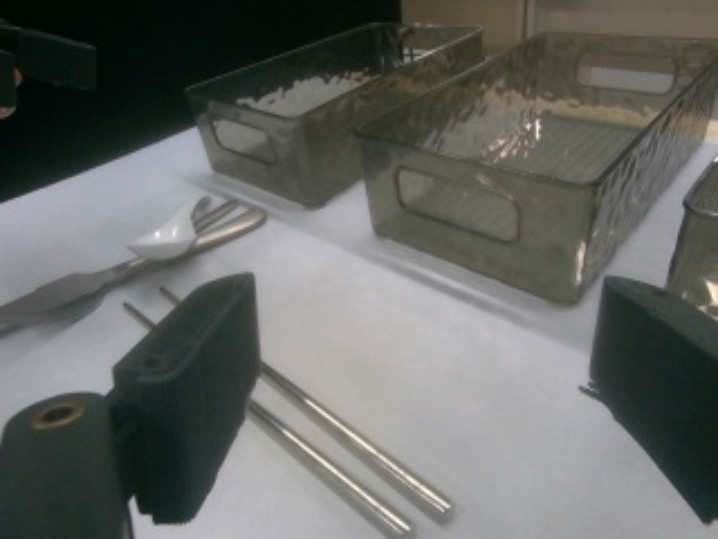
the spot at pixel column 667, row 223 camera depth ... 12.2 inches
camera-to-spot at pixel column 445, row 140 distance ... 14.9 inches
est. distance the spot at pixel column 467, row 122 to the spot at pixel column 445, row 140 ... 1.3 inches
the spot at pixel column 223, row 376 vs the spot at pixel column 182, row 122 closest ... the spot at pixel column 223, row 376
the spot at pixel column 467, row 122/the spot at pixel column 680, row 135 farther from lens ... the spot at pixel column 467, row 122
